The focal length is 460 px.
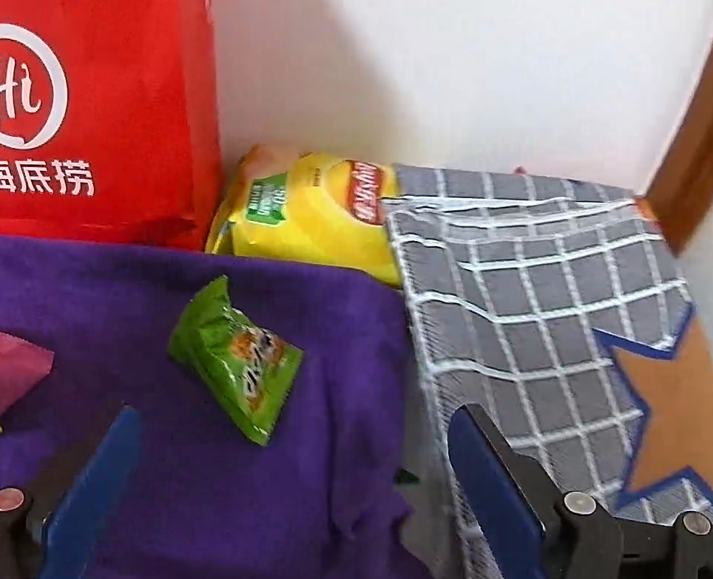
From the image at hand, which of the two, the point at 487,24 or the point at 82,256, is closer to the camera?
the point at 82,256

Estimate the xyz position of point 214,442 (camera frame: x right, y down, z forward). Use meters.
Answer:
(-0.076, 0.085, 0.234)

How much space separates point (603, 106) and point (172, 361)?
42.6cm

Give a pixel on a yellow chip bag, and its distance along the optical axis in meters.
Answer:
(315, 219), 0.310 meters

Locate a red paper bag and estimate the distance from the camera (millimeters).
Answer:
[49, 64], 176 millimeters

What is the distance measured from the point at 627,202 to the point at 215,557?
0.38 meters

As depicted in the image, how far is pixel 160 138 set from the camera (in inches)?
8.70

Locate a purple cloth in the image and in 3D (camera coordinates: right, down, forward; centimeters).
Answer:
(167, 449), at (-10.2, 8.9, 22.5)

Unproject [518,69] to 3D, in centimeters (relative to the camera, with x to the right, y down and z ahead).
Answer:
(14.2, -18.2, 33.7)

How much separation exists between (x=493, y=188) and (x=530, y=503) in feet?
0.97

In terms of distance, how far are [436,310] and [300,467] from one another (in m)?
0.11

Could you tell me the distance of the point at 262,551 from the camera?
19.9cm

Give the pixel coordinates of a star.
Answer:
[683,411]

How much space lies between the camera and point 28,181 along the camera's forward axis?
230 millimetres

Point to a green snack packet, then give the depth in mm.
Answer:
(241, 360), 234 mm

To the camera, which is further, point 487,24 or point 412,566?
point 487,24

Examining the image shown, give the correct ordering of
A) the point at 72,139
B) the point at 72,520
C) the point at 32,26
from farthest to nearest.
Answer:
1. the point at 72,139
2. the point at 32,26
3. the point at 72,520

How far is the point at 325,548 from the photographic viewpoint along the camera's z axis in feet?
0.67

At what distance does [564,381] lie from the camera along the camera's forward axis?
278 mm

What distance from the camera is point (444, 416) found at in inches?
8.64

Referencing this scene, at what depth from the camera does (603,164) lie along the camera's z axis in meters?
0.41

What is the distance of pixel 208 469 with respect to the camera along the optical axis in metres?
0.22
